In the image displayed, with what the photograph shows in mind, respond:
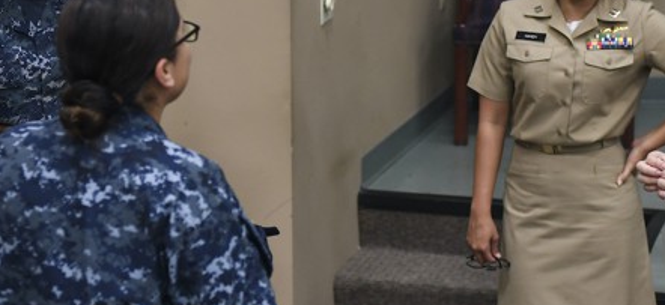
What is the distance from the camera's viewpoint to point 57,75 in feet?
10.6

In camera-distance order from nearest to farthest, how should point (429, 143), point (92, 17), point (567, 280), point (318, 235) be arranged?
point (92, 17), point (567, 280), point (318, 235), point (429, 143)

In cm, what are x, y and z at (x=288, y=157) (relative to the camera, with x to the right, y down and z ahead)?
(-11, 1, 377)

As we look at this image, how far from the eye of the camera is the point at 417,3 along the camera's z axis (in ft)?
16.6

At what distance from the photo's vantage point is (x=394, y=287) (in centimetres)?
415

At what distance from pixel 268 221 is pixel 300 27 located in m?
0.48

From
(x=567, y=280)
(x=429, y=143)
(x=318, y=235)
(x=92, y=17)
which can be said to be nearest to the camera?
(x=92, y=17)

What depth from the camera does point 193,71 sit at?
3757 mm

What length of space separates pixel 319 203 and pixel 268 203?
26 cm

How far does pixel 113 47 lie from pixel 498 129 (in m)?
1.61

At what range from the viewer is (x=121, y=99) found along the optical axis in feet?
6.39

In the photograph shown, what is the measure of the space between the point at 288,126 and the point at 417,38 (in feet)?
4.64

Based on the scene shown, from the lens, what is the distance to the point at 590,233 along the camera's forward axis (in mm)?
3382

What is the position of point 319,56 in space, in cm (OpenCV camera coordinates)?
(-3, -24, 396)

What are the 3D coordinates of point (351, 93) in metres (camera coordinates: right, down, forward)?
(0.05, -0.16, 4.29)

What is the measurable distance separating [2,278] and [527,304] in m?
1.68

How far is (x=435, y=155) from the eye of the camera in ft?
16.0

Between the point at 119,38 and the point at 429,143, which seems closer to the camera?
the point at 119,38

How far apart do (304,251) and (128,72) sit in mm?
2027

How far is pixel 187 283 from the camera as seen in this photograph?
6.31 ft

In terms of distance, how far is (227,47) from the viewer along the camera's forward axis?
3.71 m

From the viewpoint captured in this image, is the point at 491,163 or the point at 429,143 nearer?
the point at 491,163

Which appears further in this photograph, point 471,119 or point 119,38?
point 471,119
